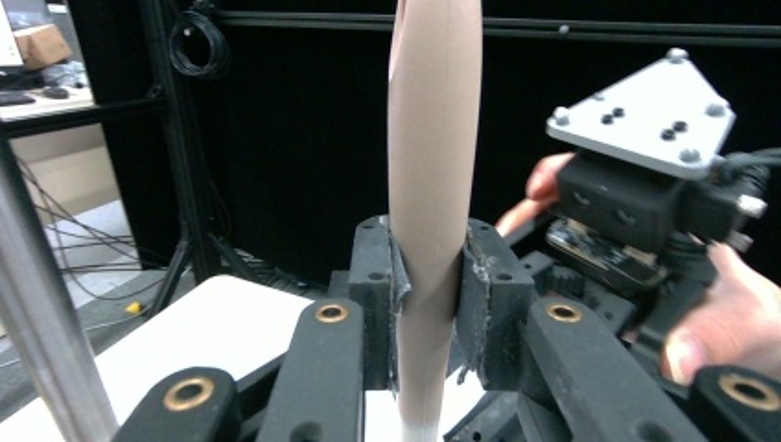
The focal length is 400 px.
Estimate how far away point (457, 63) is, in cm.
7.7
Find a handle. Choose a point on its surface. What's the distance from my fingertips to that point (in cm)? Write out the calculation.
Where the fingertips would meet: pixel (426, 243), depth ≈ 11.2 cm
Handle: pixel (430, 229), depth ≈ 9.1 cm
Forward = object depth - fingertip depth = 9.1 - 11.2 = -2.1 cm
Right of the fingertips ≈ -0.1 cm
Down from the fingertips ≈ -0.4 cm
Distance = √(forward² + right² + down²) = √((-2.1)² + (-0.1)² + (-0.4)²) = 2.1 cm
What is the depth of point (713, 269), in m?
0.146
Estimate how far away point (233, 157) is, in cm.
134.3
